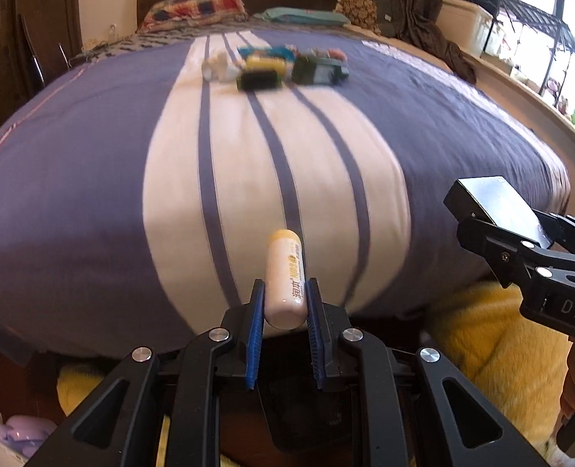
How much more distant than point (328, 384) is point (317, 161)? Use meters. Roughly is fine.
~0.12 meters
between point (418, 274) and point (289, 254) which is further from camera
point (418, 274)
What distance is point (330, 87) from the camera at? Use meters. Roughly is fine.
~0.28 meters
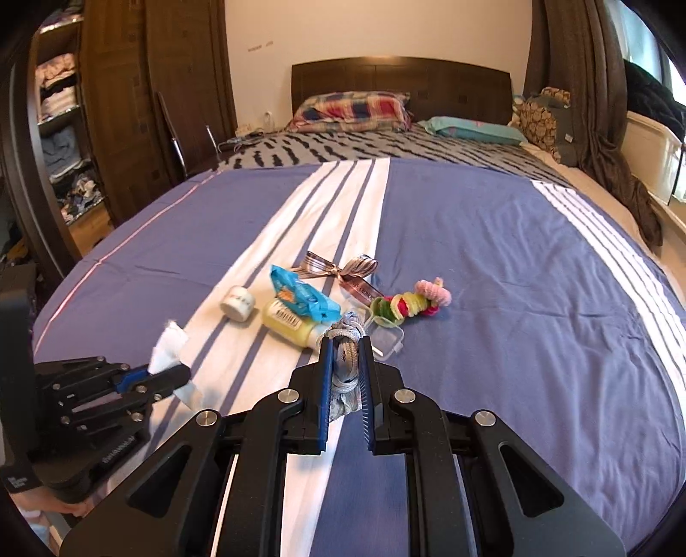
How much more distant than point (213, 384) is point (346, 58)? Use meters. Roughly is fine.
~1.05 meters
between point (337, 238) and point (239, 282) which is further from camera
point (337, 238)
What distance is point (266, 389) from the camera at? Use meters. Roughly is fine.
~0.20 meters
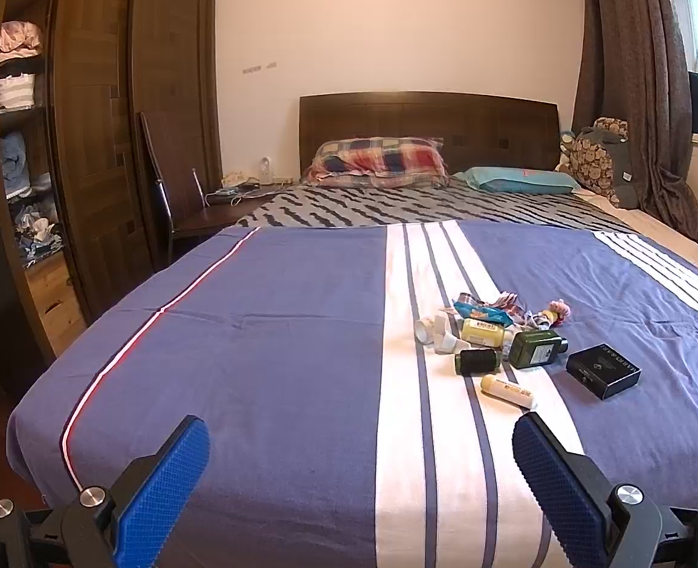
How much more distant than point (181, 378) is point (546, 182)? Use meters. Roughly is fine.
~1.11 meters
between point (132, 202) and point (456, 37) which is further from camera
point (456, 37)
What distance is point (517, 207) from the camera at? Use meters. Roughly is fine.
~1.28 meters
